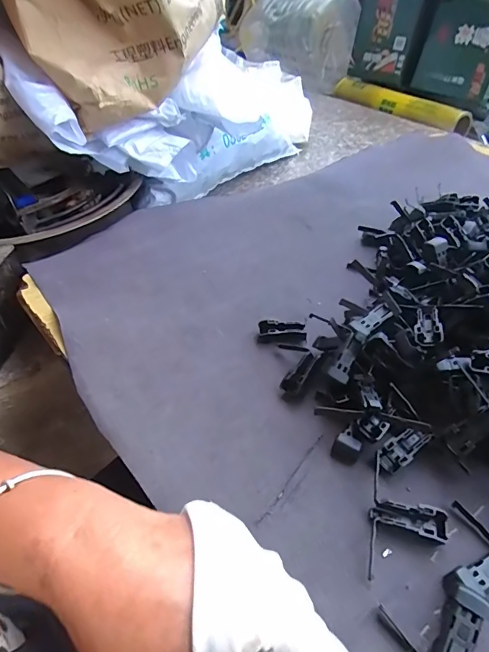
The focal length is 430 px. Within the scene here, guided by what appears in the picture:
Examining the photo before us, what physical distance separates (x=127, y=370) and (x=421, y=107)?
113.5 cm

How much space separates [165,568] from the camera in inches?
7.20

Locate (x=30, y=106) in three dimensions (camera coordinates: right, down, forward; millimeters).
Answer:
(-230, -235, 457)

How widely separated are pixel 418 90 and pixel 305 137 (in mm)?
477

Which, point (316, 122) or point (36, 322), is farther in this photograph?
point (316, 122)

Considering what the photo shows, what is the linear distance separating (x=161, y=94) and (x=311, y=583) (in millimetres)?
579

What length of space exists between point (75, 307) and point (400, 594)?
38.1cm

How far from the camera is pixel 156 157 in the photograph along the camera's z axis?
0.595 m

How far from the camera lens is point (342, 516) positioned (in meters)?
0.302

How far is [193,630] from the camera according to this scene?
16.8 cm

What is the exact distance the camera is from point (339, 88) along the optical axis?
1.301 m

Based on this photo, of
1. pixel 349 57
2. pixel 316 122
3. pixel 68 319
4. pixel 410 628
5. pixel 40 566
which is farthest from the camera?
pixel 349 57

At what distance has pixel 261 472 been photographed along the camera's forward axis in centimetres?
32.1

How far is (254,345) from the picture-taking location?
1.403 feet

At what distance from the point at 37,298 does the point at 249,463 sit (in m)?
0.304

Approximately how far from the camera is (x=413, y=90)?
48.05 inches

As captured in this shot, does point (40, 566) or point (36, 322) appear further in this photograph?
point (36, 322)

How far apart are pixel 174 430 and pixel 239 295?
0.620ft

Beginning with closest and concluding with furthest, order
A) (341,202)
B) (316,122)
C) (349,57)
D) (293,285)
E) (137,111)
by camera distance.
(293,285) < (137,111) < (341,202) < (316,122) < (349,57)

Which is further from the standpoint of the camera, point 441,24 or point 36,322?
point 441,24

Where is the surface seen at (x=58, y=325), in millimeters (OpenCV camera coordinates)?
(-189, 0, 433)

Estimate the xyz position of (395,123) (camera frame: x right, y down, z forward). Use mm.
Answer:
(390, -524, 1101)

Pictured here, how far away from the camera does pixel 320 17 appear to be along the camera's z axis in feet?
3.883
